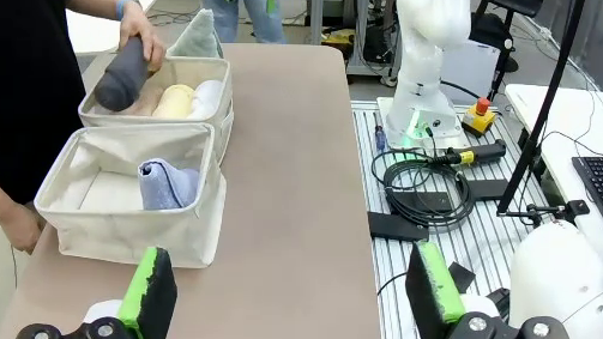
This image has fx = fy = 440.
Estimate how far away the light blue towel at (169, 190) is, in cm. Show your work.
True size ≈ 6.7 cm
Opposite edges: (169, 164), (169, 209)
Size in the image = 209 - 164 = 45 px
Distance = focal length * true size / size in the image = 440 * 6.7 / 45 = 65.5 cm
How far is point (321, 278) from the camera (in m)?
0.666
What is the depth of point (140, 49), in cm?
82.6
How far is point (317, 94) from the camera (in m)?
1.074
